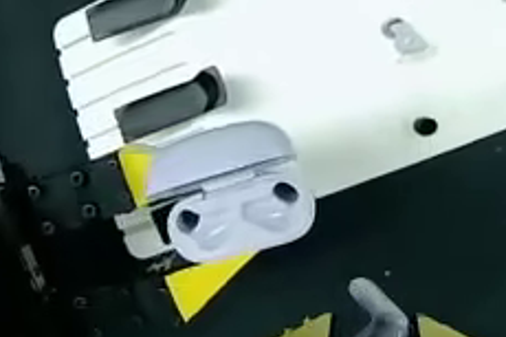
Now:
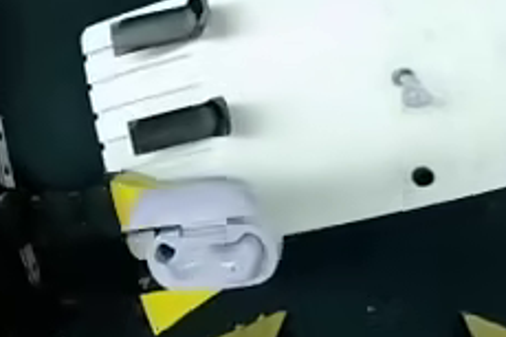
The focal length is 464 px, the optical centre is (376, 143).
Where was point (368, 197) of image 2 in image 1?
[376, 153]
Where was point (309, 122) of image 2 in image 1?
[303, 85]
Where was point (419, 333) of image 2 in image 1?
[440, 291]
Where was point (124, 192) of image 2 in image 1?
[133, 161]
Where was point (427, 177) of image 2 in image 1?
[430, 126]
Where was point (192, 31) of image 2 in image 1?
[173, 7]
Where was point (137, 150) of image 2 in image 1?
[127, 138]
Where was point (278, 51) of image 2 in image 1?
[263, 17]
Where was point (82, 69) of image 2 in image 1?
[58, 64]
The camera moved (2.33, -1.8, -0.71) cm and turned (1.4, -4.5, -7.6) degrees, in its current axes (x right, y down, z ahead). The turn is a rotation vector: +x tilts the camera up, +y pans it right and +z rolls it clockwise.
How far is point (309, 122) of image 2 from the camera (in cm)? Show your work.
Match in image 1: (303, 85)
Lens distortion: small
Corrected for the turn = (303, 85) rotated by (-1.4, 4.5, 7.6) degrees = (347, 90)
Shift in x = 347 - 309 = 38 px
Pixels from centre = 347 - 376 = -29 px
Depth = (focal length * move right - pixels from centre * move ahead) / shift = (464 * 2.33 - (-29) * (-0.71)) / 38 = (1081.12 - 20.59) / 38 = 1060.53 / 38 = 27.9 cm
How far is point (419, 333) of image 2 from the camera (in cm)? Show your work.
Match in image 1: (440, 291)
Lens distortion: too large to triangulate
Depth ~ 30.4 cm
